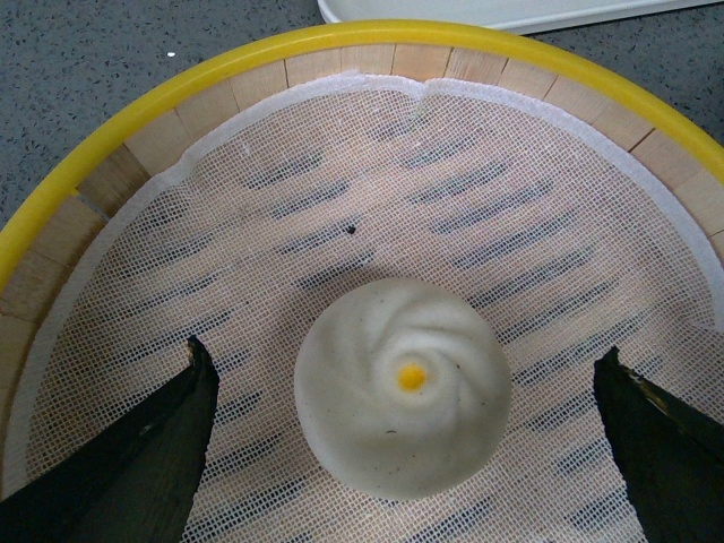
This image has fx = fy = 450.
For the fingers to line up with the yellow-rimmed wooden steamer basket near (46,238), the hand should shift 87 millimeters left.
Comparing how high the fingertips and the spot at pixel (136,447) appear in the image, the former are higher.
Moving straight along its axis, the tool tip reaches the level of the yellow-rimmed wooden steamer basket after 24 millimeters.
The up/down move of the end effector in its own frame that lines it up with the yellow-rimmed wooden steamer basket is 22 millimeters up.
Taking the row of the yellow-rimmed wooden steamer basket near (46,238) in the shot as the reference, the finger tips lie below it.
